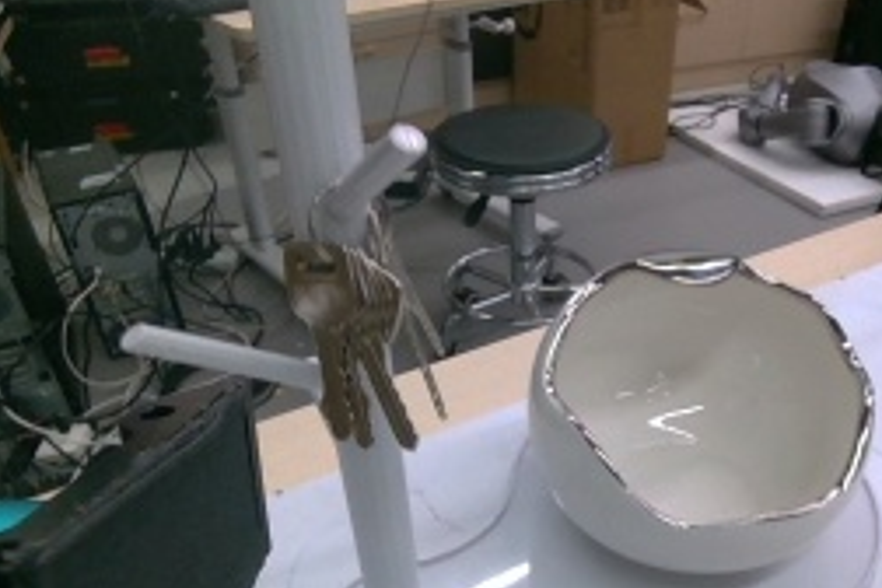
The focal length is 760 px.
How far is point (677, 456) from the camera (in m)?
0.346
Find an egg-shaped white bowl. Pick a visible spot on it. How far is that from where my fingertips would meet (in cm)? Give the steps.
Where the fingertips would meet: at (614, 421), depth ≈ 11.4 cm
Egg-shaped white bowl: at (701, 393), depth ≈ 35.5 cm
Ahead = object depth − fingertip depth = 35.5 − 11.4 = 24.1 cm
Right of the fingertips ≈ 6.1 cm
Down from the fingertips ≈ 0.3 cm
Total distance = √(ahead² + right² + down²) = √(24.1² + 6.1² + 0.3²) = 24.9 cm
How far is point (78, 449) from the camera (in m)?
1.283
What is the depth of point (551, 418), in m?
0.280
